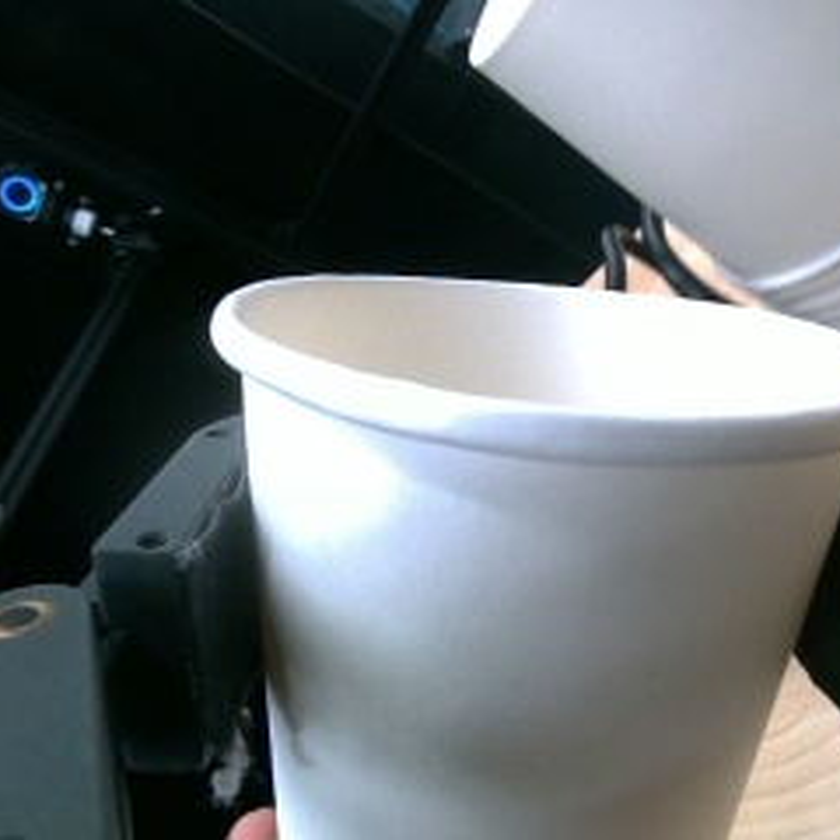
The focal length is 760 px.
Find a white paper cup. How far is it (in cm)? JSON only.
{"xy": [554, 460], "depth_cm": 5.5}
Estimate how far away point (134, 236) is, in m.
1.329
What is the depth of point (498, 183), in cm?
138.5
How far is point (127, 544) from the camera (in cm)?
7.0
